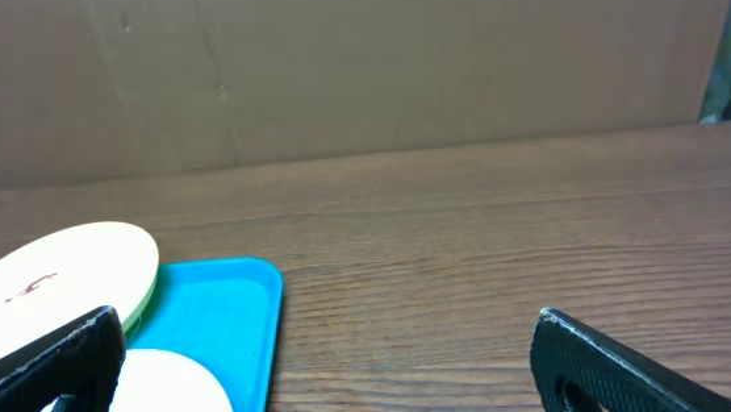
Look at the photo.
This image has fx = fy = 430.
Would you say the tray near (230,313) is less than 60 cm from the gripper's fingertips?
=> yes
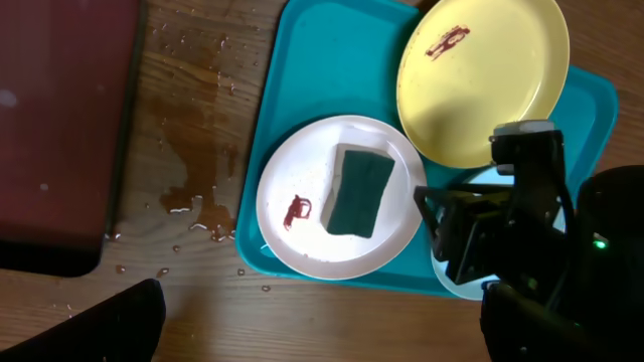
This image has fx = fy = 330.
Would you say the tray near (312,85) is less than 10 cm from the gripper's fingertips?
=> no
